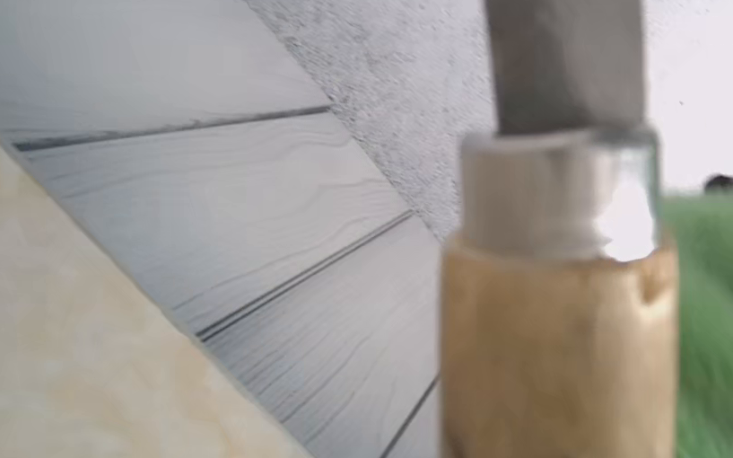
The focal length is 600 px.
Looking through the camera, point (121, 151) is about 0.62 meters away.
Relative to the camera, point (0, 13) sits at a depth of 0.59 meters.
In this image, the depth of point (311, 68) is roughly 0.59 meters.
